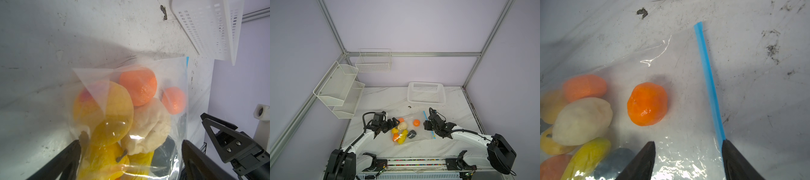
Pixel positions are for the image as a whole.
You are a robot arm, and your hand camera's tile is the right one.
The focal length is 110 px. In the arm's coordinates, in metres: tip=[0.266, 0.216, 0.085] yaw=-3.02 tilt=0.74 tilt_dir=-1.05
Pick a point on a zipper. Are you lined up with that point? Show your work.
Zipper: at (708, 75)
Where the gripper would land, going straight down: (701, 130)
Gap right in the image: about 0.013 m
Gap up in the image: about 0.077 m
Image right, in the arm's axes = (cos(yaw), sin(yaw)) = (cos(-3.02), sin(-3.02)) = (-0.993, -0.121)
Image up, in the arm's axes = (-sin(yaw), cos(yaw)) = (0.121, -0.993)
Move = gap right * image right + gap up * image up = 0.013 * (-0.993, -0.121) + 0.077 * (0.121, -0.993) = (-0.004, -0.078) m
New position = tip + move = (0.266, 0.216) + (-0.004, -0.078) = (0.262, 0.138) m
Distance to move = sqrt((-0.004)^2 + (-0.078)^2) = 0.078 m
Lined up (within 0.02 m)? 0.078 >= 0.02, so no
